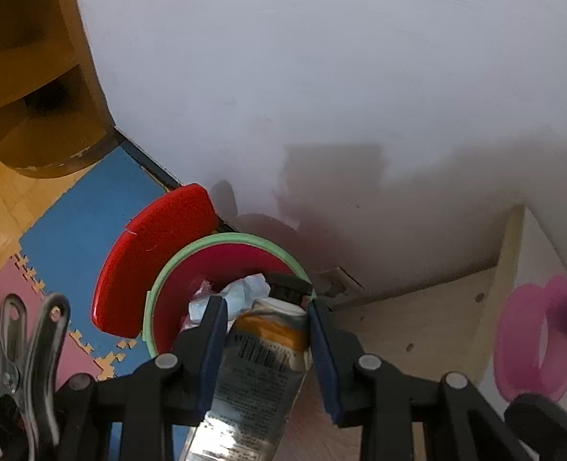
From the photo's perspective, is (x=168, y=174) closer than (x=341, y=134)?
No

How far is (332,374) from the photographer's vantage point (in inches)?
3.03

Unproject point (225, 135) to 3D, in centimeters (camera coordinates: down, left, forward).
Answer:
(-16.4, 9.9, 47.7)

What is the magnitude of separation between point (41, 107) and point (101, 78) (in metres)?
0.524

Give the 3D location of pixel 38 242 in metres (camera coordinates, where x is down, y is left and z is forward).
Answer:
(0.041, 0.840, 0.744)

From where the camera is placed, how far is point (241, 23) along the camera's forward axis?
27.2 centimetres

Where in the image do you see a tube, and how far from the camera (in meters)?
(250, 387), 0.098 meters

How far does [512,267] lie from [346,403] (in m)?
0.247

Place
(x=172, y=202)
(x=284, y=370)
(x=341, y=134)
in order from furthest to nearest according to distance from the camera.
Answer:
(x=172, y=202) > (x=341, y=134) > (x=284, y=370)

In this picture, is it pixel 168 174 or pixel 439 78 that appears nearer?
pixel 439 78

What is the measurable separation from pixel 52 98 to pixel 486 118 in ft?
4.276

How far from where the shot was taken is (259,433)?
91 mm

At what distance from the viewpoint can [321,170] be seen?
1.318ft

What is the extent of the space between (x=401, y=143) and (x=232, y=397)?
0.285 metres

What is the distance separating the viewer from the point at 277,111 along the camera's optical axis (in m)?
0.360

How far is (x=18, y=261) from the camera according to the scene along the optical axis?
2.303ft

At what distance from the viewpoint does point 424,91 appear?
0.223 m

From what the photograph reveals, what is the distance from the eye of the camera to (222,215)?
77.5 cm

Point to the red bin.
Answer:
(176, 311)
